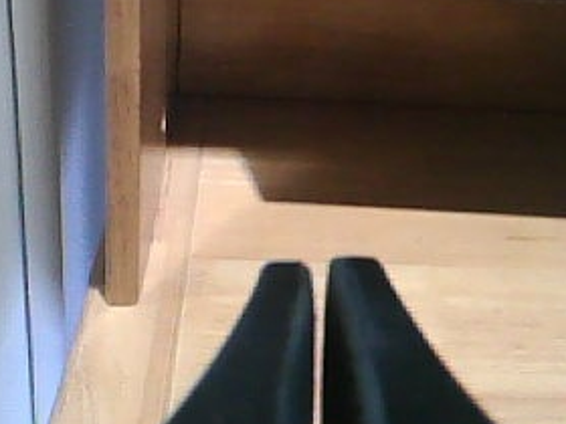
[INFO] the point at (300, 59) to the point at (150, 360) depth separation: 0.205 m
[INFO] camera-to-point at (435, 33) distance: 0.622 m
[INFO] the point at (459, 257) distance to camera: 0.508 m
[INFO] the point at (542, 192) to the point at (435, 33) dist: 0.127 m
